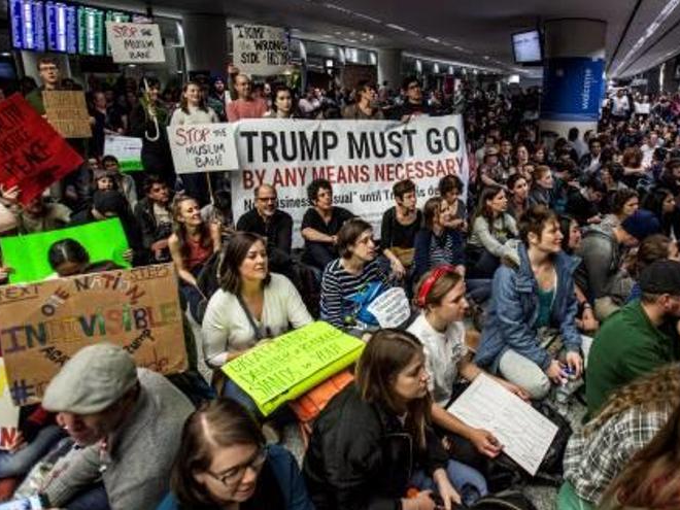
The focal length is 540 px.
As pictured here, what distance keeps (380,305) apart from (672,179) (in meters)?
6.11

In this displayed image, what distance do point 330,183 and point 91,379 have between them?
3903 mm

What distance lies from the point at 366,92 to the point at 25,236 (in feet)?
14.0

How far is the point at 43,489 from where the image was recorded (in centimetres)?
245

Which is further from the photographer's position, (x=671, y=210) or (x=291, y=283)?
(x=671, y=210)

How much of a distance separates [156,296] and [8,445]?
1057 mm

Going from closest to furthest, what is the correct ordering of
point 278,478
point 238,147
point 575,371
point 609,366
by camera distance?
point 278,478 < point 609,366 < point 575,371 < point 238,147

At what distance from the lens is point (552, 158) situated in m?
10.9

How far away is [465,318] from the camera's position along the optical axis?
501cm

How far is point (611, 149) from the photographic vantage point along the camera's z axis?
10.7m

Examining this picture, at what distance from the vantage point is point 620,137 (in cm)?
1555

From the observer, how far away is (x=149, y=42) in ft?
24.8

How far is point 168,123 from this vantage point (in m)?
7.32

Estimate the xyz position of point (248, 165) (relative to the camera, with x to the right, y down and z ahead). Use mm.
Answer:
(-954, -946, 5802)

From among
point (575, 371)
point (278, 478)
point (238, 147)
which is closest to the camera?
point (278, 478)

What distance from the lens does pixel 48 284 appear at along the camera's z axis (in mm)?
2872

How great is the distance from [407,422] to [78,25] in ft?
43.9

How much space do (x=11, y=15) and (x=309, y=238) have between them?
962cm

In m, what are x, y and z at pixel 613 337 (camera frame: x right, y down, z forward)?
(1.41, 0.43, 2.70)

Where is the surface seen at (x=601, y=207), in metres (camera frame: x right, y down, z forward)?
(3.63, -0.66, 7.30)

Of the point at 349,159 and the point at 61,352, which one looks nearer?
the point at 61,352

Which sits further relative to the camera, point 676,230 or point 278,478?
point 676,230

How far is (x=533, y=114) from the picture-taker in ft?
58.7
